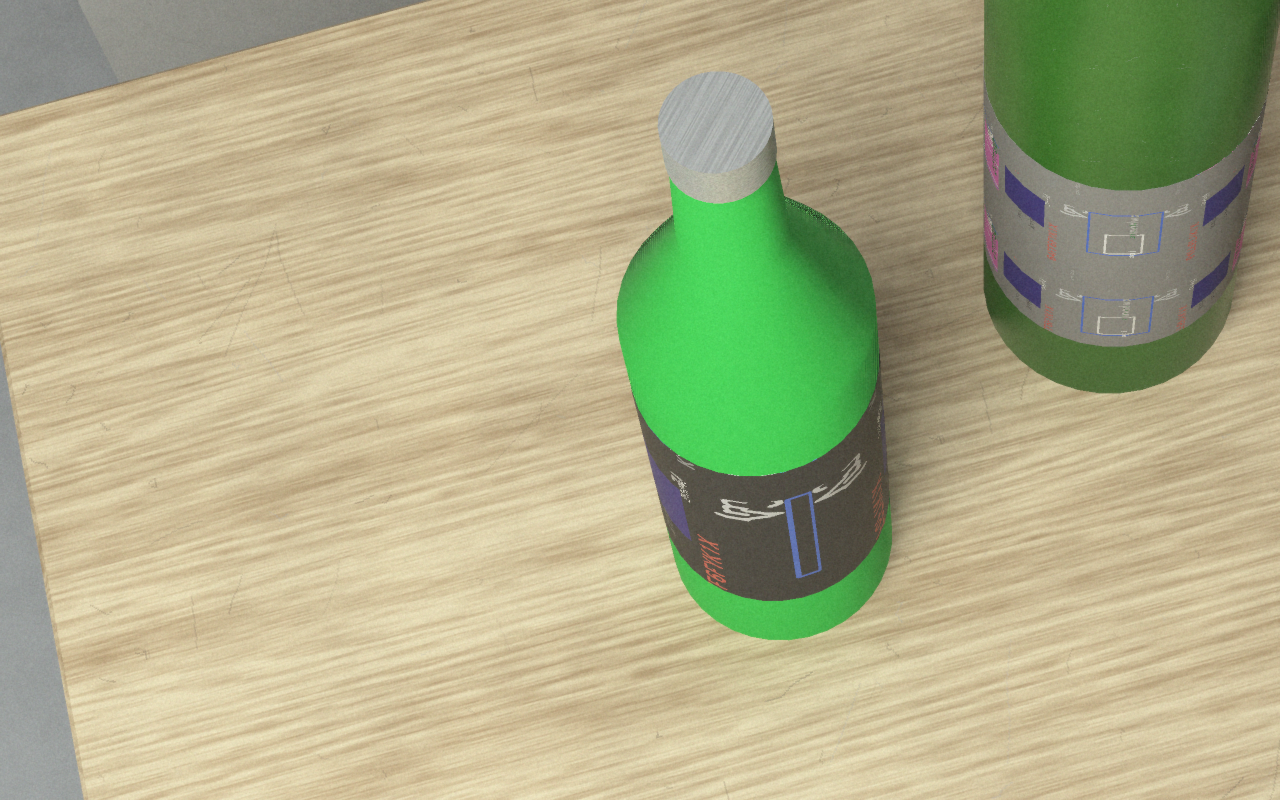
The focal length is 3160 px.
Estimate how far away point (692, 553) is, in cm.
103.0
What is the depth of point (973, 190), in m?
1.14
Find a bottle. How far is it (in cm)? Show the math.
Location: (756, 378)
Endpoints: (631, 386), (876, 324)
Size in the image = sqrt((876 - 631)^2 + (386 - 324)^2) = 253 px
Physical size ≈ 7.3 cm
Depth = focal length * physical size / size in the image = 3160 * 7.3 / 253 = 91.2 cm
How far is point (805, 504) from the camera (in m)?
0.97
